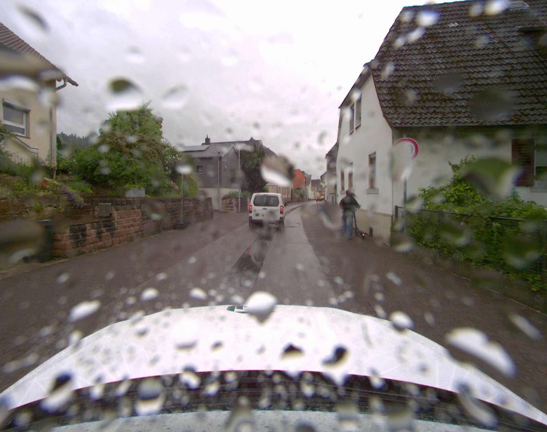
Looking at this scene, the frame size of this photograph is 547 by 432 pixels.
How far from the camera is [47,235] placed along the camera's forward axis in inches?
236

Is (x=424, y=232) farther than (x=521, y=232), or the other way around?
(x=424, y=232)

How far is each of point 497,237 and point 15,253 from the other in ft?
32.7

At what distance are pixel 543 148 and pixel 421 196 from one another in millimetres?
3962

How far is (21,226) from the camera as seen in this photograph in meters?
7.40

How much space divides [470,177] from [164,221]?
1056cm

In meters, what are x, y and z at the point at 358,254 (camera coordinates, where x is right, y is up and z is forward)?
(2.12, -0.97, 7.73)

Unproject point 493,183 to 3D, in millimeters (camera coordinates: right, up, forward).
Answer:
(5190, 802, 7366)

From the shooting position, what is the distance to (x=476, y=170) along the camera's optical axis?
7.60 meters

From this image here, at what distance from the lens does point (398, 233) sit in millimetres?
8400

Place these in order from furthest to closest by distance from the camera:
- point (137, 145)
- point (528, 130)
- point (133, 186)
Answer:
point (137, 145) → point (133, 186) → point (528, 130)

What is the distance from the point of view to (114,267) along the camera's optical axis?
6048mm

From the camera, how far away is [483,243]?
510 centimetres

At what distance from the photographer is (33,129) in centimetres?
1027

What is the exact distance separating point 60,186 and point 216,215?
13.0m

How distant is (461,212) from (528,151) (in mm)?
4588

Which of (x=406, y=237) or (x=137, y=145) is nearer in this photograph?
(x=406, y=237)

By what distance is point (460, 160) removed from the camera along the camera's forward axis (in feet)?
27.5

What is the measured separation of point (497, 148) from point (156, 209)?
11.4m

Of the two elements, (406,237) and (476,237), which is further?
(406,237)

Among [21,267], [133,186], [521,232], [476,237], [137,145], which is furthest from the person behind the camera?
[137,145]

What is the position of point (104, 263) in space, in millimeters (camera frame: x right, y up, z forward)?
(-3922, -1076, 6272)

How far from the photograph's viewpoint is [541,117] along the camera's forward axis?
8.16 metres
